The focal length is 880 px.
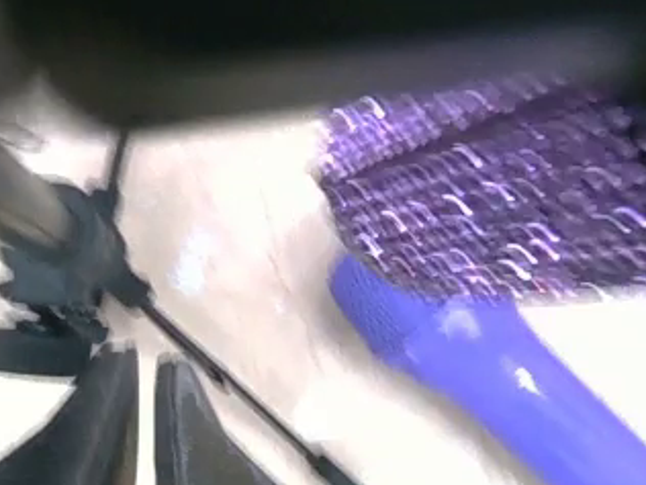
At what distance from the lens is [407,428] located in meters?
0.33

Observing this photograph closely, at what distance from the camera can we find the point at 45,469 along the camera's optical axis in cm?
8.7

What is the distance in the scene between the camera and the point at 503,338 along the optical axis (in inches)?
11.60

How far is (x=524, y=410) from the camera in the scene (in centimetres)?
30.0

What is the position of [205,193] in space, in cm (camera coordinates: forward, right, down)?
(31.7, -4.3, -1.8)

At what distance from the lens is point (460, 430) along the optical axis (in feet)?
1.08

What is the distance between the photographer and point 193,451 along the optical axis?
9.4cm

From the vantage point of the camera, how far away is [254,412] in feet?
1.04

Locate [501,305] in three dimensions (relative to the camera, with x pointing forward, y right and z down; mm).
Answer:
(294, 56, 20)

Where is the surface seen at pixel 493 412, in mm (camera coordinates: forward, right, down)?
(300, 54, 55)

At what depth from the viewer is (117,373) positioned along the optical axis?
4.85 inches

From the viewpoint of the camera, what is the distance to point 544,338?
0.34m
